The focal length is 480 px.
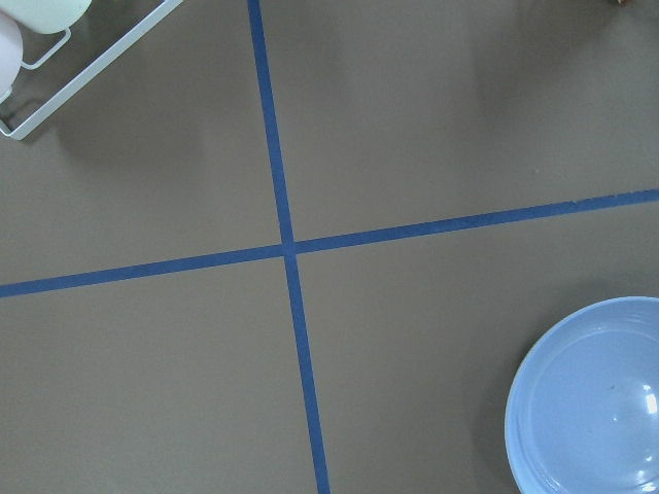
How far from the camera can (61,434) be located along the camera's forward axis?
392mm

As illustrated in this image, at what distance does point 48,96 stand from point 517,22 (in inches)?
15.21

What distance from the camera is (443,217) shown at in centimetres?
39.0

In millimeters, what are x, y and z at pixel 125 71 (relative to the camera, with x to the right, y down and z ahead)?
(-167, -145, 389)

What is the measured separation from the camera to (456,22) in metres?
0.389

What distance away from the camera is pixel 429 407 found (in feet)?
1.288

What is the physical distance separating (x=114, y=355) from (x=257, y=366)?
117 mm

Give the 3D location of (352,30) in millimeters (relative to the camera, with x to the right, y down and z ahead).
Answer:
(18, -179, 389)

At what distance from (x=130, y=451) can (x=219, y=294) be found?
0.148 m

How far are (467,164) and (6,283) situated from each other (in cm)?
39.0

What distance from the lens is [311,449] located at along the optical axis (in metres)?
0.392

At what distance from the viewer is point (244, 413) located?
392 millimetres

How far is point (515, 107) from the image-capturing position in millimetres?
389

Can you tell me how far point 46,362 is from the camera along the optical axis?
391 mm

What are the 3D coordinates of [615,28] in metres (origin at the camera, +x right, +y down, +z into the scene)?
(0.233, -0.181, 0.388)

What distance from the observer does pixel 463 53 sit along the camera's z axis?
389mm

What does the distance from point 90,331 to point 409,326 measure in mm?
261
